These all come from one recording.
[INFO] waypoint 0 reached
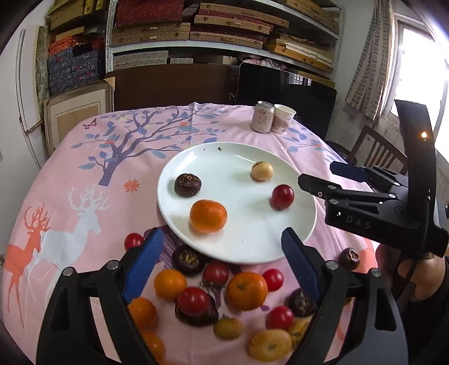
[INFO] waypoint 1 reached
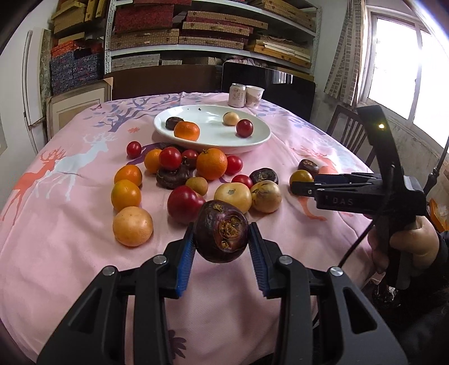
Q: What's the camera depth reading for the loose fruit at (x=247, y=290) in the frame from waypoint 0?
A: 5.8 inches
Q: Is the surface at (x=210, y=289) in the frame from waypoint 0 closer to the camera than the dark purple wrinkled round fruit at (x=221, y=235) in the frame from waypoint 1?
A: no
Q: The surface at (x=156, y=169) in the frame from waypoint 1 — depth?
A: 9.2 inches
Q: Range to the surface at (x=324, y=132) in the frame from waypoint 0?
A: 55.6 inches
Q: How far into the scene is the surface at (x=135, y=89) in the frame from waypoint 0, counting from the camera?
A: 36.9 inches
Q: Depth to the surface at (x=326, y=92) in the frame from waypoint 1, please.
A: 50.5 inches
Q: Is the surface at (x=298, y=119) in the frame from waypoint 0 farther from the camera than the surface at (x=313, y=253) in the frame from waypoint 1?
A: yes
